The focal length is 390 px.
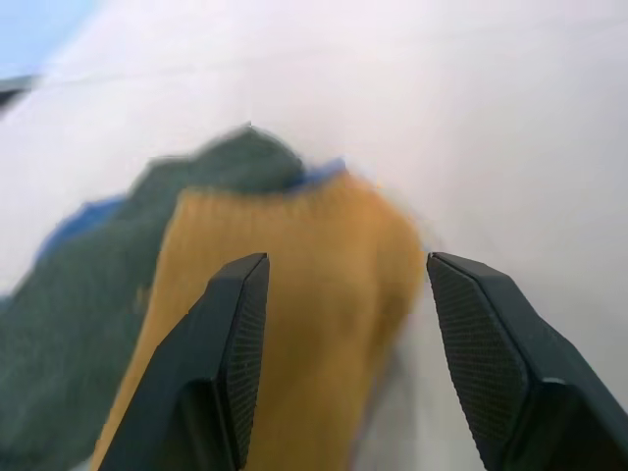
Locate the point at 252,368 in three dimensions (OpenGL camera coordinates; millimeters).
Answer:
(-12, -26, -76)

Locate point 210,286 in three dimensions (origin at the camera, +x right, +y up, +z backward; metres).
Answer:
(-0.020, -0.010, -0.076)

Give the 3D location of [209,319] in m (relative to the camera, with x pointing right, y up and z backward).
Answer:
(-0.018, -0.014, -0.068)

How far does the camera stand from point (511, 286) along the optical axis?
0.075 meters

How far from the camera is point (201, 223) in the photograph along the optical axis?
0.414 ft

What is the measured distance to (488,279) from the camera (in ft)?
0.254

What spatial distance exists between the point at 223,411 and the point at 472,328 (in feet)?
0.160

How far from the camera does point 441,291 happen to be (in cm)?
9.5

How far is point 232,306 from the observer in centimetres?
7.0

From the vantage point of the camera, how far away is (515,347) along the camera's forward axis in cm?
6.3

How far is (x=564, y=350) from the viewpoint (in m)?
0.062

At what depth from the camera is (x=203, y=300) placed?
7.2 cm

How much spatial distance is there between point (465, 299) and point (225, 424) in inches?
2.02

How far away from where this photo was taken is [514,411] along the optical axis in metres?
0.062

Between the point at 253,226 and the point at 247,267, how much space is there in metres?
0.050
